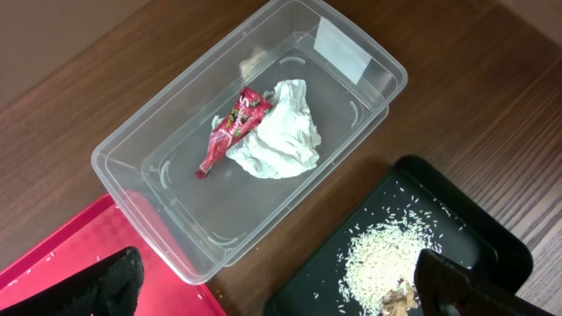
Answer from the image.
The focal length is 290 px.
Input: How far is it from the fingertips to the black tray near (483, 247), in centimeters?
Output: 38.3 cm.
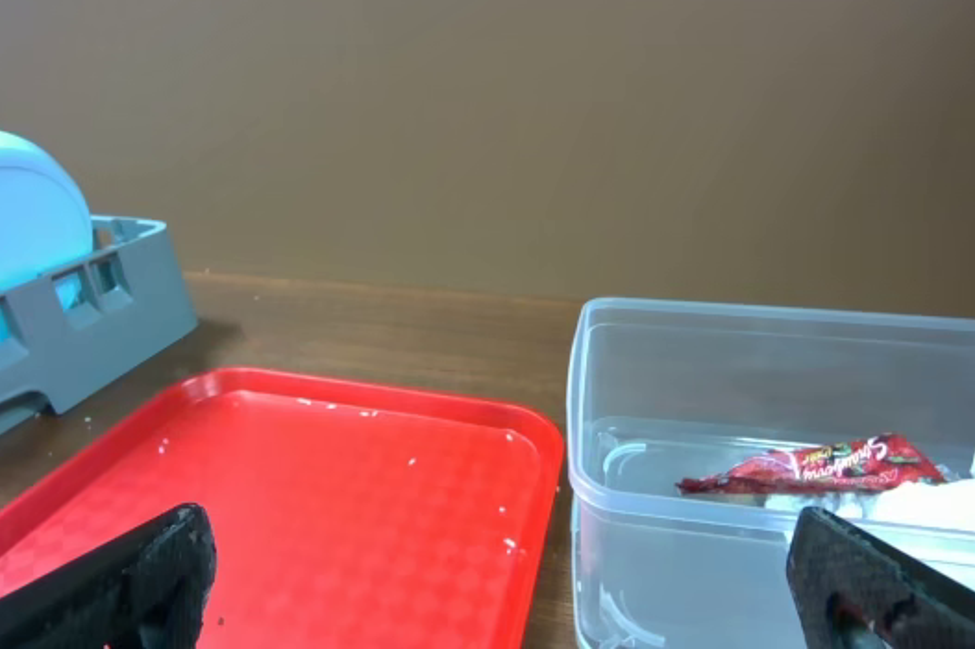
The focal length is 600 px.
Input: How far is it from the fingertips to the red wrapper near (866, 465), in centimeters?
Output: 33.1 cm.
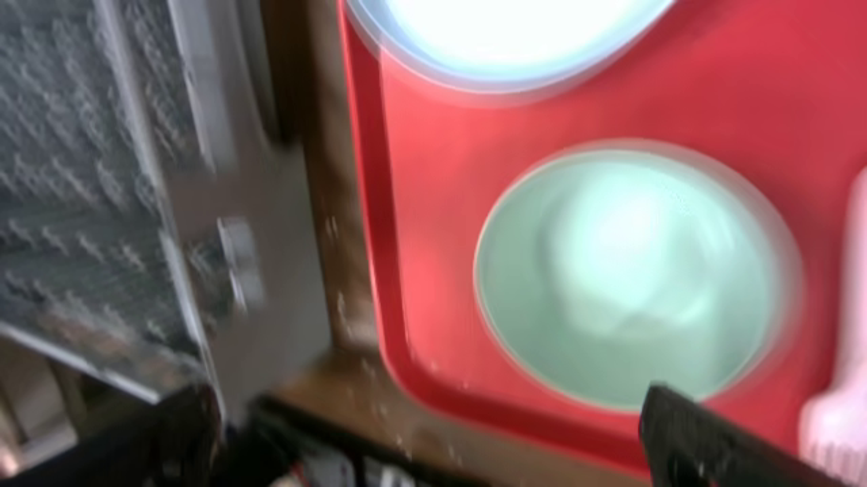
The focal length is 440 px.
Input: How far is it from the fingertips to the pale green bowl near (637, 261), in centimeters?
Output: 16.1 cm.
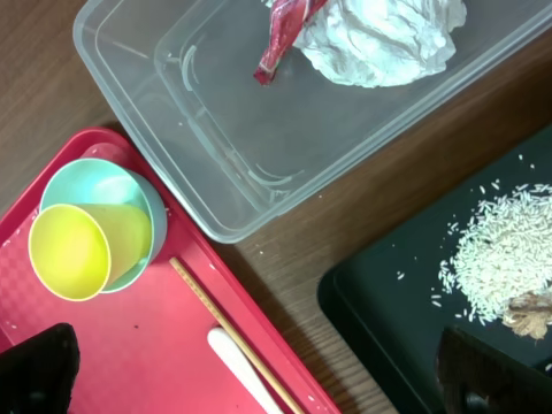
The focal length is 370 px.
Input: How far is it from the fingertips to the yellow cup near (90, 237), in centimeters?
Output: 25.9 cm.
